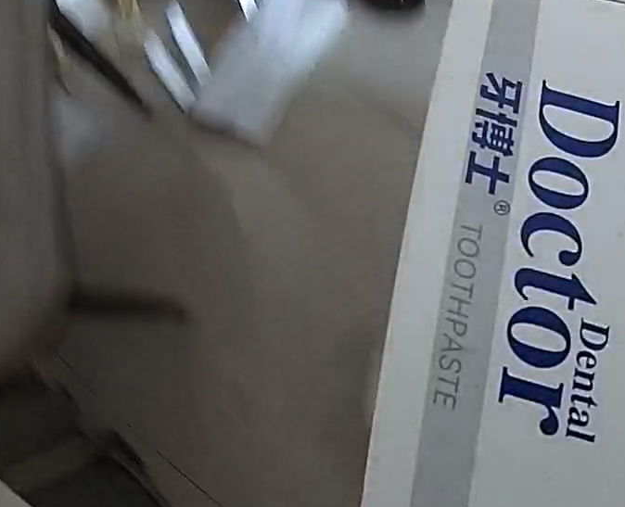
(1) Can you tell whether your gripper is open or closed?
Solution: No, it's not clear here.
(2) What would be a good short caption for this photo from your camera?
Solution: A white Dental Doctor toothpaste box close to the camera, with a blurry, cluttered scene behind it.
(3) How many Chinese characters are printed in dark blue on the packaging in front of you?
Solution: There are three dark blue Chinese characters.
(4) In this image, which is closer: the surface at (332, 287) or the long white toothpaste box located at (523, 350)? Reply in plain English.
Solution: The long white toothpaste box located at (523, 350) is closer to the camera.
